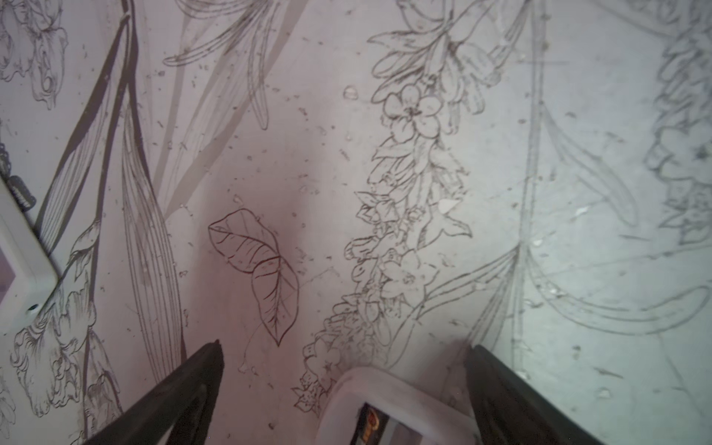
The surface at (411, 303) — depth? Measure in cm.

Looks like 10.2 centimetres.

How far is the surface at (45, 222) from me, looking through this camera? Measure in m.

0.172 metres or so.

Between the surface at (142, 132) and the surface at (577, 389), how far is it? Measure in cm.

About 22.5 centimetres apart.

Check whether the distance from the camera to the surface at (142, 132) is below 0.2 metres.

yep

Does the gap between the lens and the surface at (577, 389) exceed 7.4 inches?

nope

